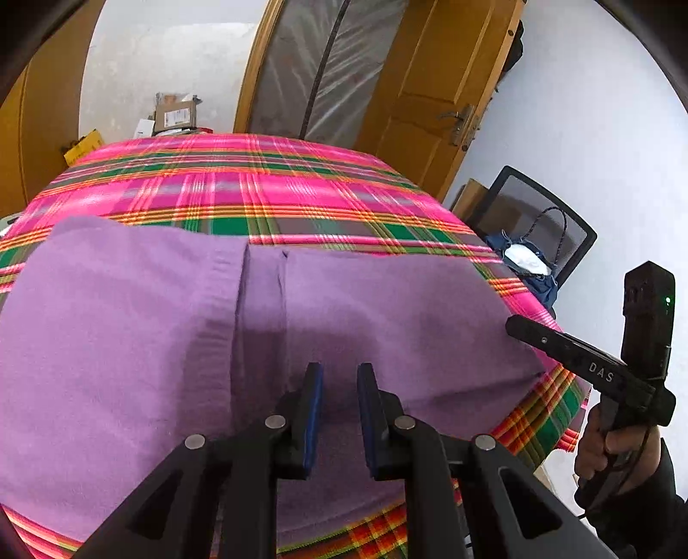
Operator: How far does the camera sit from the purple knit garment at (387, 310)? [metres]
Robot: 0.187 m
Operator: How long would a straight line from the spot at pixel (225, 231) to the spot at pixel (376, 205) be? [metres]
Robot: 0.224 m
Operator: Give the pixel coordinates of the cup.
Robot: not found
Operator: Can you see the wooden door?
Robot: yes
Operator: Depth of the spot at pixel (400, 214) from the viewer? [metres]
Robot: 0.365 m
